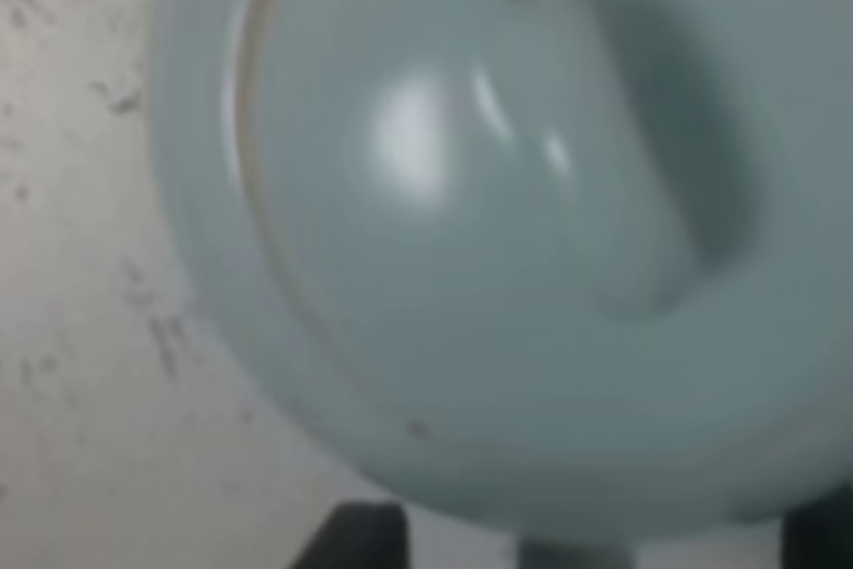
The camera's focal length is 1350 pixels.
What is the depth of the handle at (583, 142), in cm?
8.3
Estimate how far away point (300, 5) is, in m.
0.089
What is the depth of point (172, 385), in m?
0.170
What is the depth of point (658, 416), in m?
0.090
